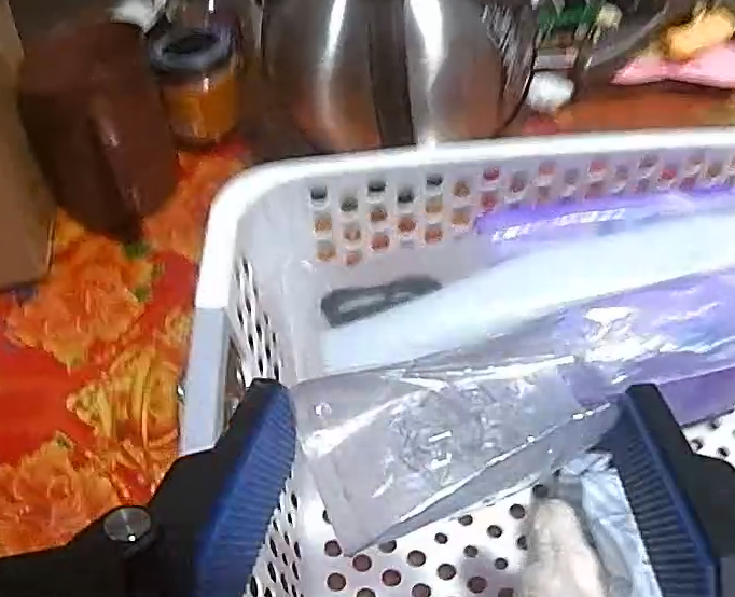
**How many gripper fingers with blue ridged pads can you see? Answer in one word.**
Two

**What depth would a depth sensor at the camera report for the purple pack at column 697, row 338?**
Approx. 8.2 in.

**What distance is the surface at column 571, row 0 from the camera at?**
Approx. 18.3 in.

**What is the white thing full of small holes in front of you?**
It is a plastic basket.

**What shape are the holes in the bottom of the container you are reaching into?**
The holes are round.

